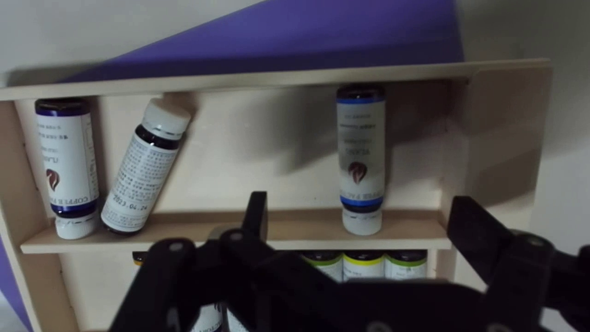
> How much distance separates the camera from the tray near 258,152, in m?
Roughly 0.193 m.
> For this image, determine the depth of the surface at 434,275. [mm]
Roughly 203 mm from the viewpoint.
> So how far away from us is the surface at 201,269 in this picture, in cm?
11.0 cm.
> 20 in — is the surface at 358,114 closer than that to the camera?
yes
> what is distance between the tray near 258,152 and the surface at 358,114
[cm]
6.4 cm
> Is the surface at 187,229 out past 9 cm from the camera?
yes
